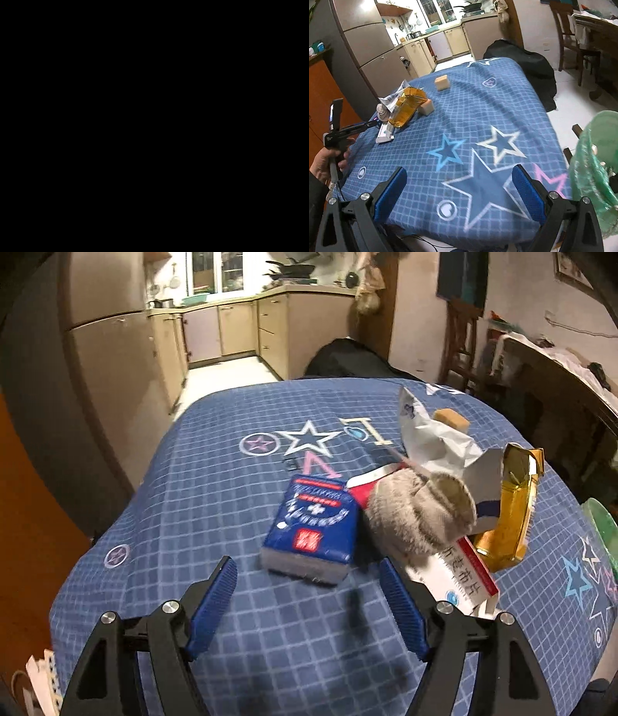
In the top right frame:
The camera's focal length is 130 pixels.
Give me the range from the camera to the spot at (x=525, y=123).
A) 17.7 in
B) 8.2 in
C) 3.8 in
B
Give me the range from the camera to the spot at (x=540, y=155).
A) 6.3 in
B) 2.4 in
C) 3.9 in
A
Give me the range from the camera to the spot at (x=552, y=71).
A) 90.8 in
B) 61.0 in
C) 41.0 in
C
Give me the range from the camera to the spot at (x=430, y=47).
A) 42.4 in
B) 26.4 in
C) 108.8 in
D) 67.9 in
C
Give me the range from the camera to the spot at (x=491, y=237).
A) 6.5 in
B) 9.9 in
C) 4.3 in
C
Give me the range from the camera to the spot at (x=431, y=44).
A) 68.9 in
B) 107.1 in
B
